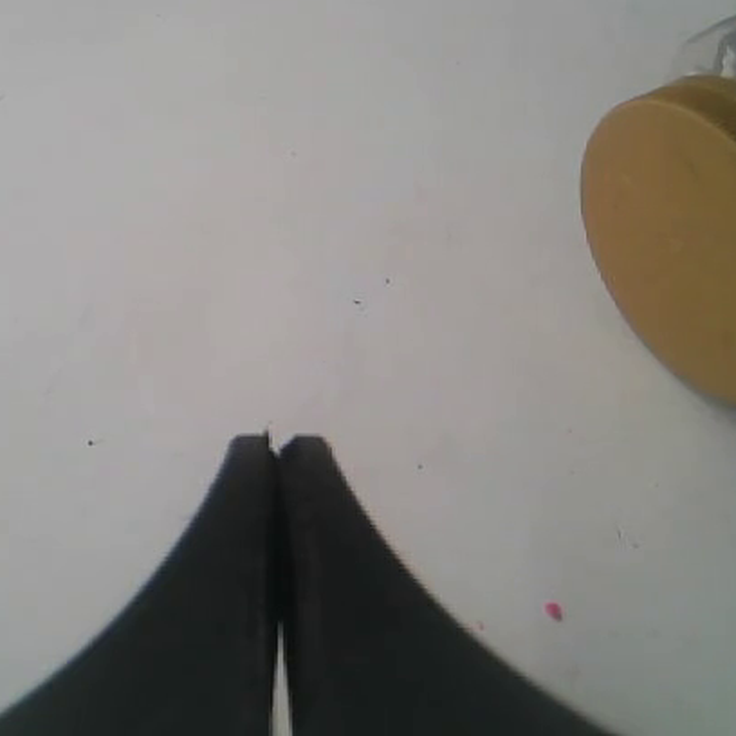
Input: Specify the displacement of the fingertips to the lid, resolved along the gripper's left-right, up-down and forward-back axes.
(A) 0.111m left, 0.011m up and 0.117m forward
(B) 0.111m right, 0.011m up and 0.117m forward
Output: (B)
